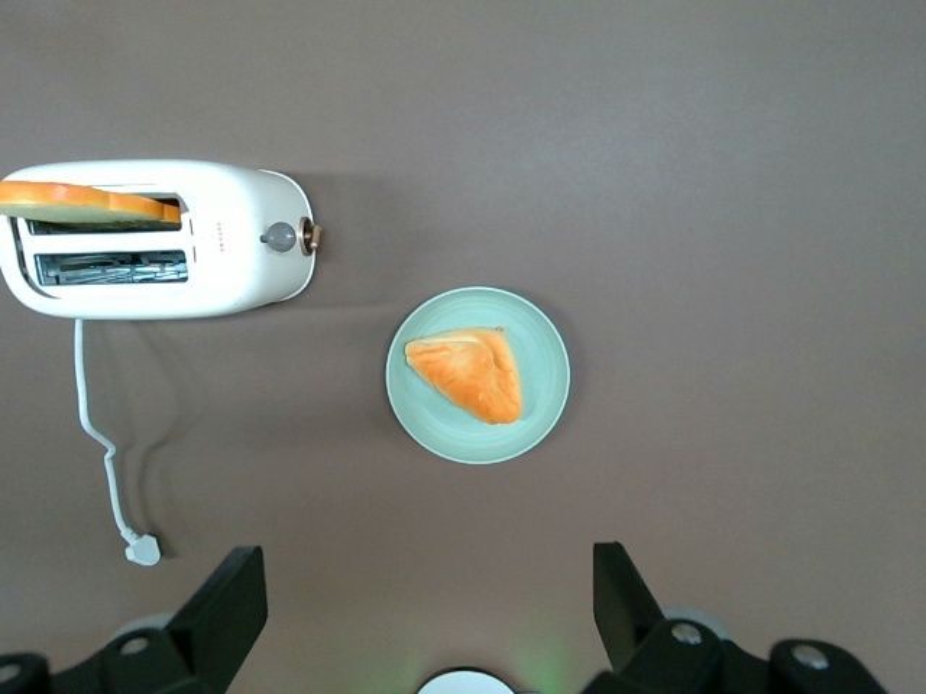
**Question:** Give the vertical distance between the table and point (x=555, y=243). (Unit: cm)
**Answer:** 0.0

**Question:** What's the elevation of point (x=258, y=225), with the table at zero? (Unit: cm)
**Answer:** 14.7

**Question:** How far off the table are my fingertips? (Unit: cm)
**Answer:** 46.6

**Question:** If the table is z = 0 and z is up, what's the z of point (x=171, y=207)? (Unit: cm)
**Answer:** 14.4

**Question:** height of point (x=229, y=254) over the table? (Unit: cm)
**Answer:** 16.1

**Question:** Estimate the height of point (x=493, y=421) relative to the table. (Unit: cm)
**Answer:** 2.9

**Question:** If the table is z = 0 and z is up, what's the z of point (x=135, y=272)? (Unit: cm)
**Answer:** 14.0

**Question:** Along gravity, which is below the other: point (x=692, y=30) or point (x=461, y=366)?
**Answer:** point (x=692, y=30)

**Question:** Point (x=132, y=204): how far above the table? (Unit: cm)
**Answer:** 18.5

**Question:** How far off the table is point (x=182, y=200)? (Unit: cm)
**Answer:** 16.1

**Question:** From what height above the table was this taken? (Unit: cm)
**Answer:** 60.6

